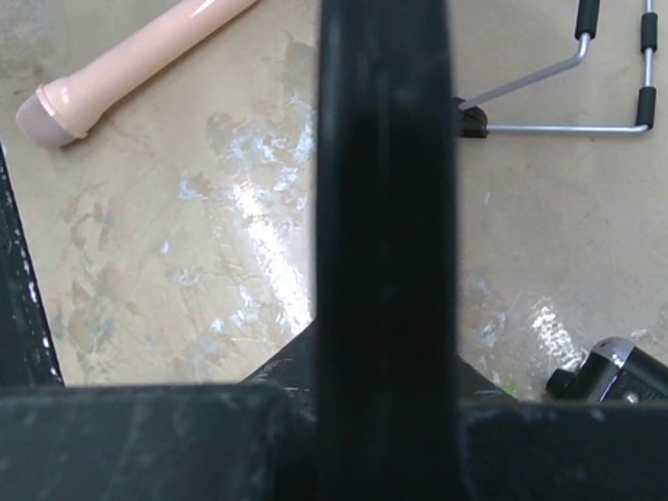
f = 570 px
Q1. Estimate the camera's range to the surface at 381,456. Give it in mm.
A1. 48

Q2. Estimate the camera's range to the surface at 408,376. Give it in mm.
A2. 48

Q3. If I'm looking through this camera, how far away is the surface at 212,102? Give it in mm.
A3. 456

